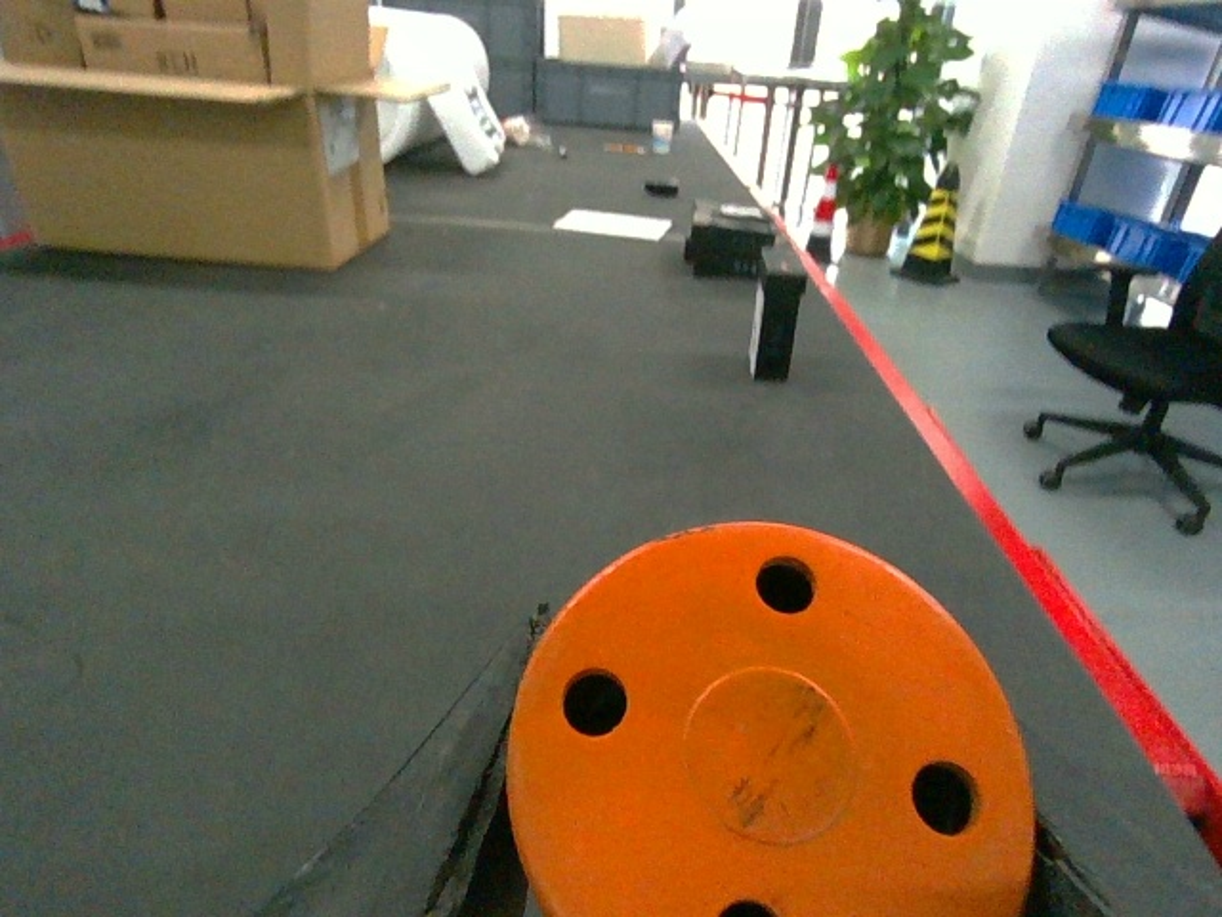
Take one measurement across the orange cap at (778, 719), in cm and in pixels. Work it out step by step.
Real size: about 4.5 cm
Edges: (510, 719), (1014, 719)
Apparent size = 1014 - 510 = 504 px
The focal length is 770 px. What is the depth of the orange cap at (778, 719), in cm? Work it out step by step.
Depth = focal length * real size / apparent size = 770 * 4.5 / 504 = 6.9 cm
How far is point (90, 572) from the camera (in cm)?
53.5
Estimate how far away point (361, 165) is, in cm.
121.2
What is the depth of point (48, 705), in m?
0.435
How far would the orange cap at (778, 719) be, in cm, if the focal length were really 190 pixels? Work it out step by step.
Depth = focal length * real size / apparent size = 190 * 4.5 / 504 = 1.7 cm
